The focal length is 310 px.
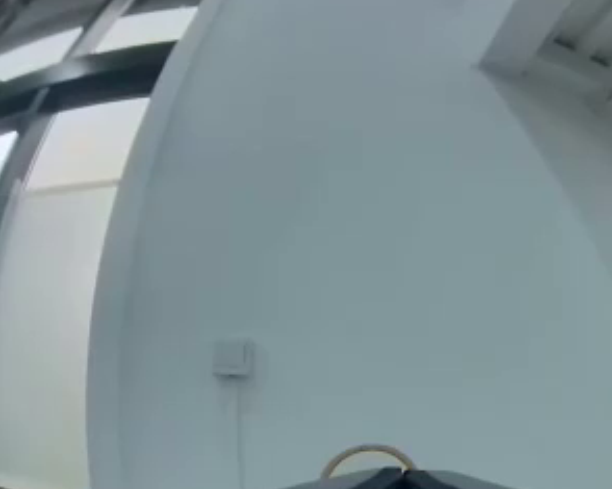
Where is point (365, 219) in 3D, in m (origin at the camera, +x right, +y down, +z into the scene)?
(0.155, -0.069, 0.843)

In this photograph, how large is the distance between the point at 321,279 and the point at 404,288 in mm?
210

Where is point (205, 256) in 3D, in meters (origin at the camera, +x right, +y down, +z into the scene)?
(-0.253, 0.027, 0.818)

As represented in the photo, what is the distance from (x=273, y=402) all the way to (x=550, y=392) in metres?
0.74

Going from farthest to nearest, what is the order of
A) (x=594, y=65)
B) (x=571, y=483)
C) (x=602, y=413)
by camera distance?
(x=594, y=65) > (x=602, y=413) > (x=571, y=483)

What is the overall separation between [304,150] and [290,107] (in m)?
0.19

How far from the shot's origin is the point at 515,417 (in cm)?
59.9

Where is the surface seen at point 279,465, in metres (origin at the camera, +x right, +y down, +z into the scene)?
(-0.084, 0.478, 0.605)

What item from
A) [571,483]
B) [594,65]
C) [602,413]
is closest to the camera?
[571,483]

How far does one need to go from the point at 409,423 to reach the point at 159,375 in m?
0.60

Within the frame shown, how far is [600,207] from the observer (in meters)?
0.88

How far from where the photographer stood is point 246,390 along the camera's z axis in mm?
681

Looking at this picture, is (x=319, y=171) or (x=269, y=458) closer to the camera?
(x=269, y=458)

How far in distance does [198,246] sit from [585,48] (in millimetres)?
1933

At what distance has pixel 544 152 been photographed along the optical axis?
963mm

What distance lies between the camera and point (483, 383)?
2.113 ft

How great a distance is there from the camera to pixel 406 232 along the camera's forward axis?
0.82 m

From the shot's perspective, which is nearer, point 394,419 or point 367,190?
point 394,419

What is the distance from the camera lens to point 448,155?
936mm

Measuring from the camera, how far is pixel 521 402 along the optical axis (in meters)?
0.61

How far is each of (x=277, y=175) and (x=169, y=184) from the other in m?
0.30

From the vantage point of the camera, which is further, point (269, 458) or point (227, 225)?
point (227, 225)

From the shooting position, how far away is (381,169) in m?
0.91
